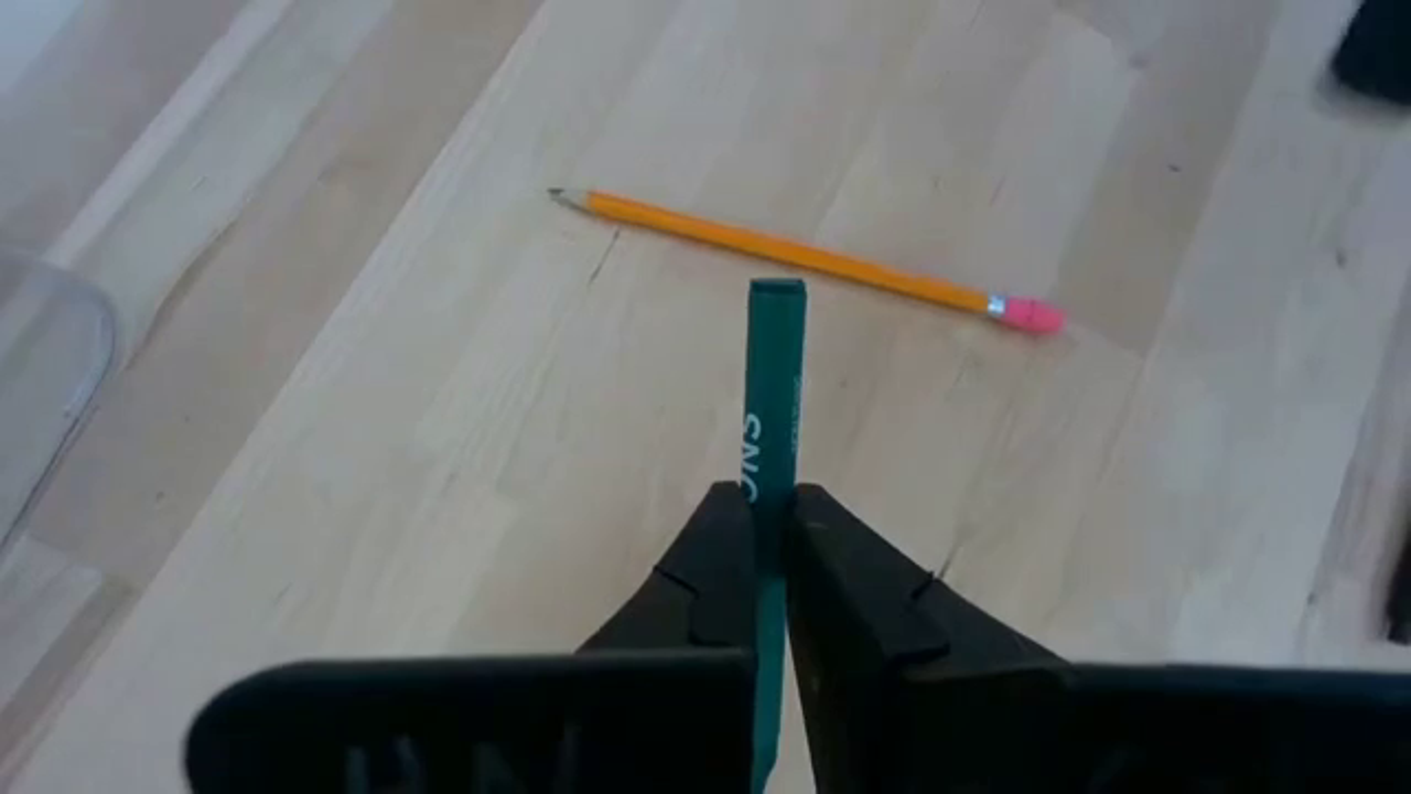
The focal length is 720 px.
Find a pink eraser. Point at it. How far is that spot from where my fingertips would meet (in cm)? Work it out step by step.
Where the fingertips would meet: at (778, 529), depth ≈ 11.0 cm
Pink eraser: at (1030, 316), depth ≈ 27.8 cm
Ahead = object depth - fingertip depth = 27.8 - 11.0 = 16.8 cm
Right of the fingertips ≈ 11.5 cm
Down from the fingertips ≈ -5.4 cm
Distance = sqrt(ahead^2 + right^2 + down^2) = sqrt(16.8^2 + 11.5^2 + (-5.4)^2) = 21.1 cm
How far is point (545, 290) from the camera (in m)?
0.27
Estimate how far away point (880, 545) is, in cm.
8.2
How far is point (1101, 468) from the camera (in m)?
0.28
